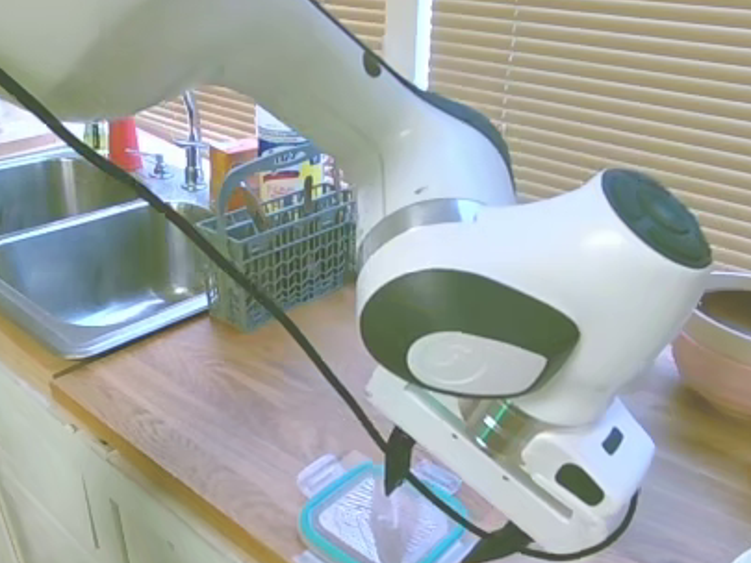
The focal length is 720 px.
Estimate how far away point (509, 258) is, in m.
0.34
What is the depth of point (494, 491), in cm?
50.8
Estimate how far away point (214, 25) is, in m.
0.27
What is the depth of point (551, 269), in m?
0.34
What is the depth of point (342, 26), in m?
0.38
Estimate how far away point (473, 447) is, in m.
0.50
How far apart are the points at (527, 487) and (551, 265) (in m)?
0.20
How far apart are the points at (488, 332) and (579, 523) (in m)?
0.20
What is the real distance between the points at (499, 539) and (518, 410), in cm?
16.2
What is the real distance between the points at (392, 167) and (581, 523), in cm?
25.8
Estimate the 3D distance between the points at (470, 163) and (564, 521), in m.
0.24
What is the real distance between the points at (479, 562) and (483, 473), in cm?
10.4
